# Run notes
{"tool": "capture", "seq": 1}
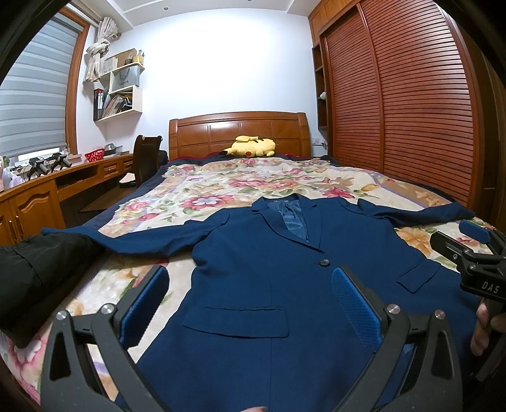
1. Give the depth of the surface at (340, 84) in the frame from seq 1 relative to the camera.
Roughly 130.5cm.
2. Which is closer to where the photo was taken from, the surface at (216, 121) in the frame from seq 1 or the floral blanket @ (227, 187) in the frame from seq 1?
The floral blanket @ (227, 187) in the frame from seq 1.
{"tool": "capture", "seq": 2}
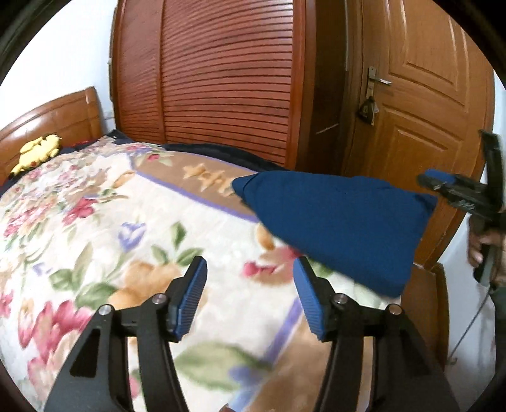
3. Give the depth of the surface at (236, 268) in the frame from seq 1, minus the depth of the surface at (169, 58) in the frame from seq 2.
-28.7cm.
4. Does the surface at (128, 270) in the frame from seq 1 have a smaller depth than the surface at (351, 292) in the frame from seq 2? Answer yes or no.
No.
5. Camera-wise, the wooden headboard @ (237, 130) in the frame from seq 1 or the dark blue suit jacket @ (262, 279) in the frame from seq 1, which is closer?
The dark blue suit jacket.
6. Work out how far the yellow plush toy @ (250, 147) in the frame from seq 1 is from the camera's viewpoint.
Roughly 166.5cm.
